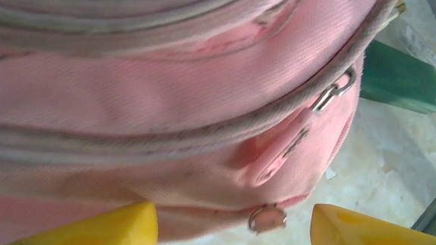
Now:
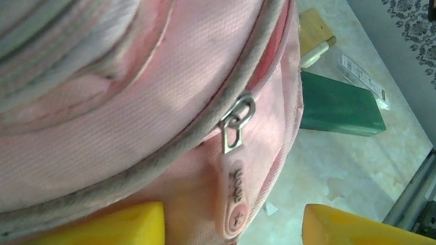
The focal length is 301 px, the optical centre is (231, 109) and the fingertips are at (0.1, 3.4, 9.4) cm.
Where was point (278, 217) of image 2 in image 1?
[335, 181]
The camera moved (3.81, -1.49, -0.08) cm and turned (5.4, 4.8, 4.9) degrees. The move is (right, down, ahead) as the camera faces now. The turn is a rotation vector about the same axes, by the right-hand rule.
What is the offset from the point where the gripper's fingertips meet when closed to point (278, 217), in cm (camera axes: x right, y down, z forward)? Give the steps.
In image 1: (335, 181)
Lens distortion: small
With the camera's turn undone = (335, 181) rotated by (-5.4, -4.8, -4.9) degrees = (317, 201)
Parallax in x = 317 - 278 = 39 px
Pixels from centre = 317 - 231 = 86 px
Depth = (focal length * move right - pixels from centre * move ahead) / parallax = (301 * 3.81 - 86 * (-0.08)) / 39 = (1146.81 - (-6.88)) / 39 = 1153.69 / 39 = 29.6 cm
Right of the camera = (x - centre x) * depth / focal length = (278 - 231) * 29.6 / 301 = 4.6 cm
Down from the camera = (y - centre y) * depth / focal length = (217 - 109) * 29.6 / 301 = 10.6 cm
From the fingertips = (right, down, depth) - fingertips = (4.6, 10.6, 29.6) - (0.1, 3.4, 9.4) = (4.5, 7.2, 20.2) cm
Would the fingertips close on that exact spot? no
